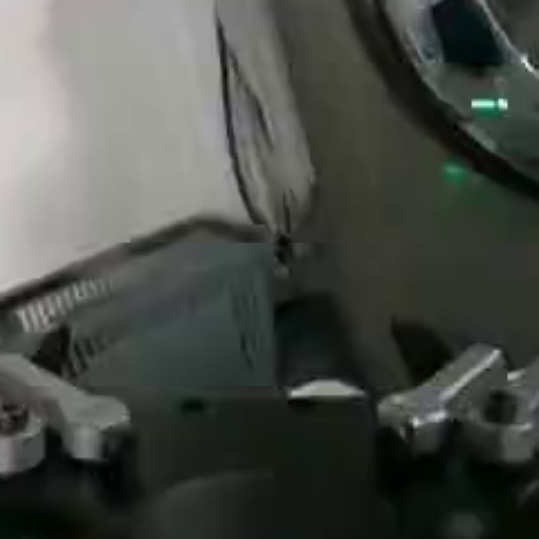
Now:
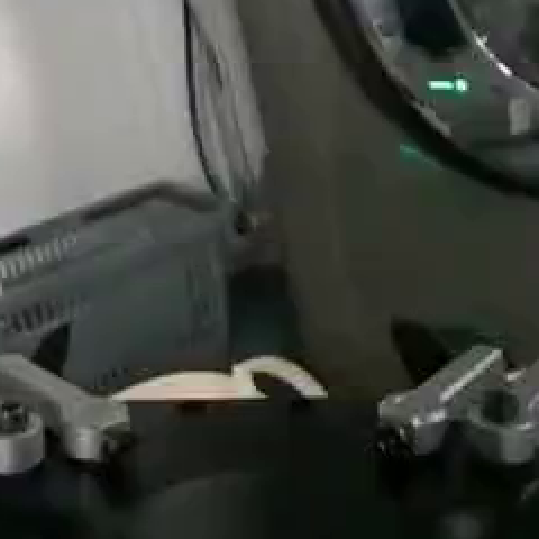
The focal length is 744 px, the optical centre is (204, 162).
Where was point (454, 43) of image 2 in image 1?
[496, 62]
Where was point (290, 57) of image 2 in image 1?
[333, 83]
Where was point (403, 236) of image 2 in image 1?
[453, 257]
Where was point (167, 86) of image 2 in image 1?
[204, 120]
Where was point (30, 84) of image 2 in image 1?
[70, 123]
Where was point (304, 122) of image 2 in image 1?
[349, 146]
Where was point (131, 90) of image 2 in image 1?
[169, 126]
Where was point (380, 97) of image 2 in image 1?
[425, 118]
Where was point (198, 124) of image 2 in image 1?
[237, 156]
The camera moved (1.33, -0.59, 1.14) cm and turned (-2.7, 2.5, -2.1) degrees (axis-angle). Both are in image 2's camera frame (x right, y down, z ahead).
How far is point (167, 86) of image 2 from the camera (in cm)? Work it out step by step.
In image 1: (204, 120)
Lens distortion: small
Corrected for the turn = (204, 120) rotated by (2.7, -2.5, 2.1) degrees = (174, 84)
Disparity in x = 174 - 167 = 7 px, too small to triangulate
Depth ~ 136.8 cm
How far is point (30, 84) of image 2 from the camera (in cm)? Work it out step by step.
In image 1: (70, 123)
Lens distortion: small
Corrected for the turn = (70, 123) rotated by (2.7, -2.5, 2.1) degrees = (38, 82)
Disparity in x = 38 - 30 = 8 px, too small to triangulate
Depth ~ 134.1 cm
